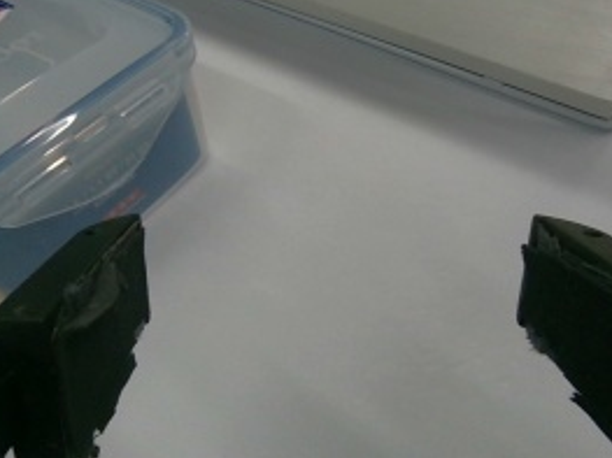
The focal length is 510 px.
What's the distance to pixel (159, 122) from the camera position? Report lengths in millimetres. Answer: The camera is 187 mm from pixel (159, 122).
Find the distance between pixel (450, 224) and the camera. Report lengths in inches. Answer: Close to 8.3 in.
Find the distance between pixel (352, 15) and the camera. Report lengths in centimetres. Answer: 28.4 cm.
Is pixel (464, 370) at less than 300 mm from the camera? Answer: yes
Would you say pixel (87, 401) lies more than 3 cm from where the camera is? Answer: yes
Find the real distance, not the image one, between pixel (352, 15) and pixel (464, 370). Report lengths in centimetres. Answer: Close to 20.4 cm.
